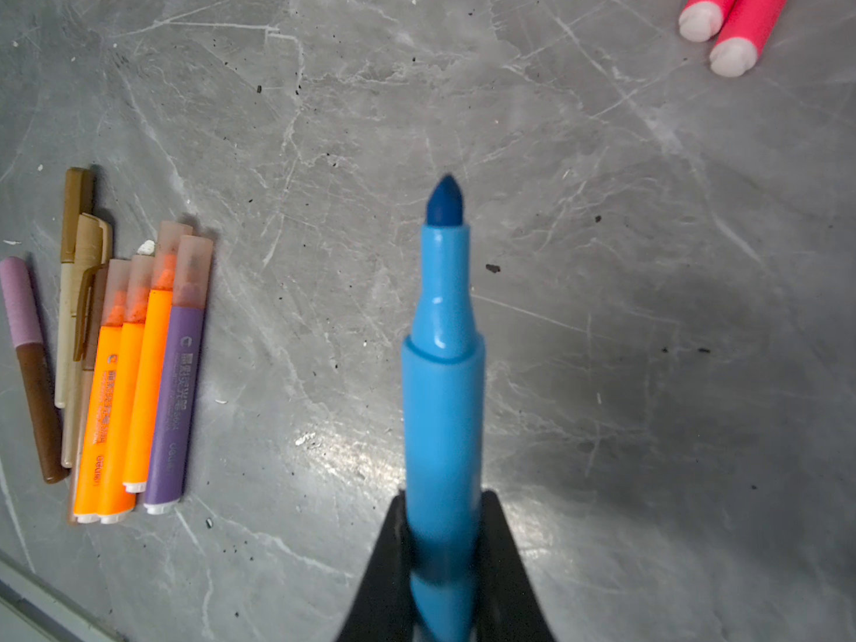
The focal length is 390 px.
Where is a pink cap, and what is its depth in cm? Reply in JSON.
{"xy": [13, 268], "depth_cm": 24.9}
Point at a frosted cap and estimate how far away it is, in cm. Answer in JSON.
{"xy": [195, 249], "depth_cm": 20.9}
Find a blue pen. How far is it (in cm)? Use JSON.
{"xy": [444, 346], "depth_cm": 6.1}
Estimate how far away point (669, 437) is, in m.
0.15
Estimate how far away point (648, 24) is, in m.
0.16
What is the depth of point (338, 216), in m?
0.20
